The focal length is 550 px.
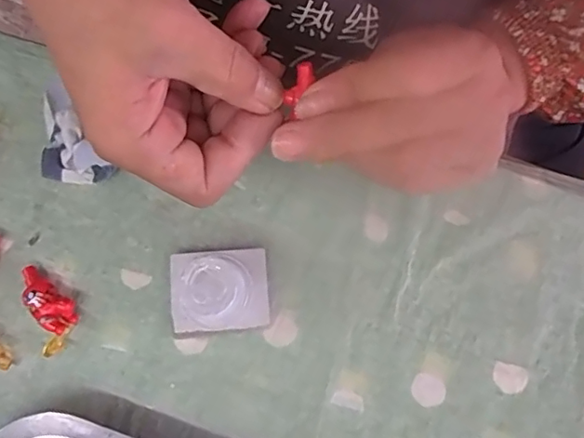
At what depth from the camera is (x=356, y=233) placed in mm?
304

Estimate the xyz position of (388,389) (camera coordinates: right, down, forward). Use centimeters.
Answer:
(5.0, 8.8, 28.9)

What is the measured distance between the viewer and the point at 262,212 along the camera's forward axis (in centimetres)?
30.5

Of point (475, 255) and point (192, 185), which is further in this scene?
point (475, 255)

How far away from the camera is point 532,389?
0.950ft

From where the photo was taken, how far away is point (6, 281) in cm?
29.5

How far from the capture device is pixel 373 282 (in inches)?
11.76

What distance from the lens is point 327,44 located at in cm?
30.0

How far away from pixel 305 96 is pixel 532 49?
147 millimetres

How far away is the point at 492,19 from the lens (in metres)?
0.31

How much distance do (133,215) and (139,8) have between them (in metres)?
0.13

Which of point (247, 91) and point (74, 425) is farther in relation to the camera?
point (74, 425)

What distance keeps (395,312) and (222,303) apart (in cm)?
9.8

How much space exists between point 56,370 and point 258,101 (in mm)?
176

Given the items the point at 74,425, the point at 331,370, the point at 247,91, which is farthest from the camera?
the point at 331,370

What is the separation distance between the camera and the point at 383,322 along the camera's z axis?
0.967ft

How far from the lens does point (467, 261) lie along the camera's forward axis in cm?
30.0

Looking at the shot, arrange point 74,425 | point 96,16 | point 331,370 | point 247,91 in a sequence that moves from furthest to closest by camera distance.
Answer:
point 331,370 > point 74,425 > point 247,91 > point 96,16

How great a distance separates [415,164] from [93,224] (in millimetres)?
175

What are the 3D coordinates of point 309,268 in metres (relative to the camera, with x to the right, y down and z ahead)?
(0.009, 0.026, 0.300)

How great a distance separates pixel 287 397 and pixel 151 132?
0.501 ft

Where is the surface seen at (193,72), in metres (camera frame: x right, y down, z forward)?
(-0.038, -0.058, 0.213)

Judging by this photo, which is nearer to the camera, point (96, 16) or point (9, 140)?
point (96, 16)
